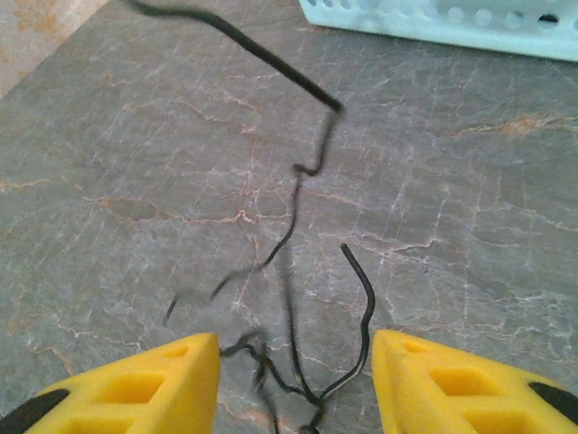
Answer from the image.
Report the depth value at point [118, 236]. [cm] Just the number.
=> 23.8
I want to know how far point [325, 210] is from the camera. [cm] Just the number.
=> 18.7
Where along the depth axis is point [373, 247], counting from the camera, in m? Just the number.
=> 0.168
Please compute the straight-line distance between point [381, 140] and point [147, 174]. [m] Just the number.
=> 0.169
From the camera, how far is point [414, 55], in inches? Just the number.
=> 8.6
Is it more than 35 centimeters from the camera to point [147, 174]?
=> No.
